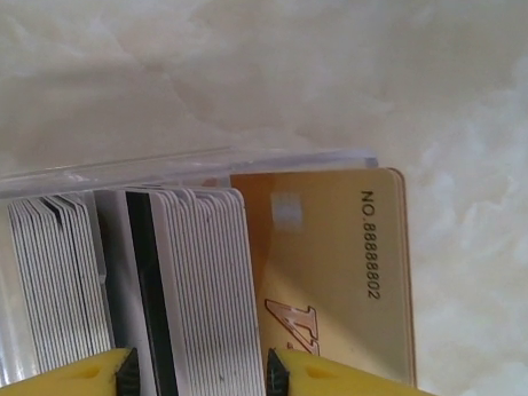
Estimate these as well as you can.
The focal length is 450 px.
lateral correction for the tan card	Right 0.029 m
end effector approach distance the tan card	0.025 m
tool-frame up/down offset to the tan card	Up 0.020 m
